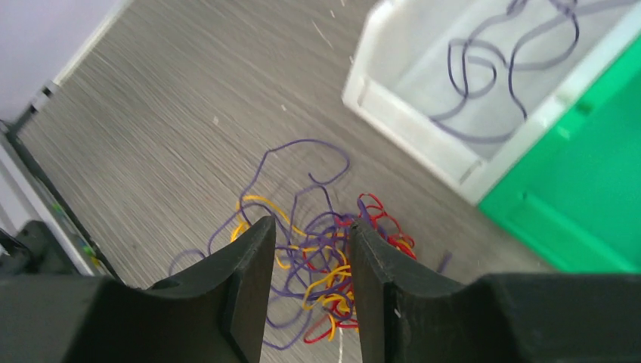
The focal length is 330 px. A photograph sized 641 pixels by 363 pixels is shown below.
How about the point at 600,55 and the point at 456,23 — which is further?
the point at 456,23

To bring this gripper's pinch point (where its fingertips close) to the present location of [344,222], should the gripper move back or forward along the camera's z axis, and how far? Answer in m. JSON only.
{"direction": "forward", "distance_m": 0.105}

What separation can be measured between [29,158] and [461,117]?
1.527ft

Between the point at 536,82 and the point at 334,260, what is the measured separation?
198mm

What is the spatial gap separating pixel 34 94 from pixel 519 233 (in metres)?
0.599

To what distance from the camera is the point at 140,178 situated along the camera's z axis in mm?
322

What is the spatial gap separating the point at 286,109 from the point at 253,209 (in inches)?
3.70

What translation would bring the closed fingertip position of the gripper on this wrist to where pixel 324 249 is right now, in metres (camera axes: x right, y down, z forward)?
(0.009, 0.031, 0.104)

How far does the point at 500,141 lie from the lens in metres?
0.234

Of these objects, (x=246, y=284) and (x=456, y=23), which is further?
(x=456, y=23)

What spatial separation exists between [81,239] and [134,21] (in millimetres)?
257

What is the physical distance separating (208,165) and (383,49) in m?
0.183

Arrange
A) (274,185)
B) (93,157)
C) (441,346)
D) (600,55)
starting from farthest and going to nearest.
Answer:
(93,157) > (274,185) > (600,55) > (441,346)

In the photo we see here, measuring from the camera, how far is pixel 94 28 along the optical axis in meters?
0.404

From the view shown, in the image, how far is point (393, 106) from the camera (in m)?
0.222

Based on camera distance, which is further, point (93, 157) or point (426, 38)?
point (93, 157)

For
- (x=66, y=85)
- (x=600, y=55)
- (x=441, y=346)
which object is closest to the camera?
(x=441, y=346)

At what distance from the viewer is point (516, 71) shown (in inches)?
9.56

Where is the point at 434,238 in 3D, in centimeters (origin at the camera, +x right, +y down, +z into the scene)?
(8.4, 3.8, 23.3)

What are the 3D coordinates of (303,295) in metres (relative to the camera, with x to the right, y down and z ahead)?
(-0.010, 0.084, 0.249)

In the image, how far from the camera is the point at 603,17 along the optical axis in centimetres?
23.5

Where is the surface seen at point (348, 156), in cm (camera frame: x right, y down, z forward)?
(2.6, -2.4, 26.7)

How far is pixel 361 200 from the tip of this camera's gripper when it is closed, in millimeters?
112

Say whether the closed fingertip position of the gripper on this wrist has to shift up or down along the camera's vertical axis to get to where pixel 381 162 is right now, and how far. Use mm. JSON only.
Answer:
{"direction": "up", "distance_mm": 36}

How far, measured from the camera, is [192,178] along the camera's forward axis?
30.5 centimetres

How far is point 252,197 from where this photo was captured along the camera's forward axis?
28.2 centimetres

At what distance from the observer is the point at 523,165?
0.173 meters
